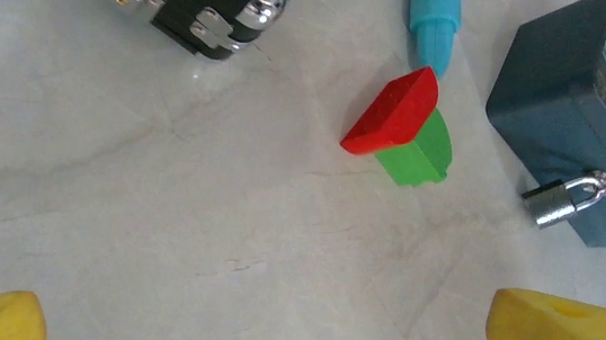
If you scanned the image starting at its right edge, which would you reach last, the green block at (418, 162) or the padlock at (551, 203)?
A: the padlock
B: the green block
B
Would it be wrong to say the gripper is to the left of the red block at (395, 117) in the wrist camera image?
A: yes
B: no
B
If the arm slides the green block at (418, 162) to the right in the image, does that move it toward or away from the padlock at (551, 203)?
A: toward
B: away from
A
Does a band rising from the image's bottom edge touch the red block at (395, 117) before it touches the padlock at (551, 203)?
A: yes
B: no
B
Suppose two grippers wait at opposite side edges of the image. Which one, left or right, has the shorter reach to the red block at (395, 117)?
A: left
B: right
B
